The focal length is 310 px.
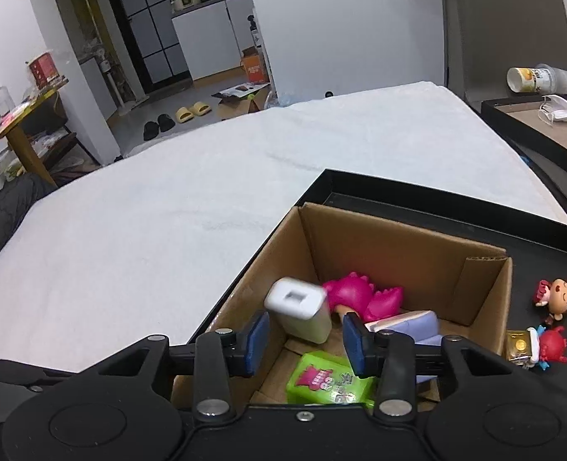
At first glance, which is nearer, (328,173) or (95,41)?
(328,173)

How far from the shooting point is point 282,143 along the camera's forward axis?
19.78 inches

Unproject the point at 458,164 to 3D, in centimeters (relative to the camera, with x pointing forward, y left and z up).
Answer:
(36.3, -23.3, 9.1)

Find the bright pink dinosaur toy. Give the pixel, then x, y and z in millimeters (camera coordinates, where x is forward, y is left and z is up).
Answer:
(362, 297), at (220, -58, -49)

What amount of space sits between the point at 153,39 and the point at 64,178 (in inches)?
79.66

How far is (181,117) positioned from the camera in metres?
1.920

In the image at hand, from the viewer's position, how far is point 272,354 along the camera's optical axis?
0.229m

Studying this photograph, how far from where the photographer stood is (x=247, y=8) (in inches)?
79.28

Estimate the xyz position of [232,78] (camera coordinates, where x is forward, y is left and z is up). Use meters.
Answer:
(2.321, 0.438, 1.247)

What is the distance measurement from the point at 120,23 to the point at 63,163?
2.014 meters

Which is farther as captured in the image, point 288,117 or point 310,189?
point 288,117

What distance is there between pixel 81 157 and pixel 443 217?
184.1cm

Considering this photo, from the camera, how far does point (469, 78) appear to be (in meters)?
0.554

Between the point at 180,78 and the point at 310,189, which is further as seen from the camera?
the point at 180,78

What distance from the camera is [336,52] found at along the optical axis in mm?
1305

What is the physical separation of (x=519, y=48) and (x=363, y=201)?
64.8 cm

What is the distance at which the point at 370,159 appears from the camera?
0.414m

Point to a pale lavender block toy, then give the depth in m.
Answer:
(415, 323), 0.171 m

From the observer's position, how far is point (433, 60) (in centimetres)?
128.6
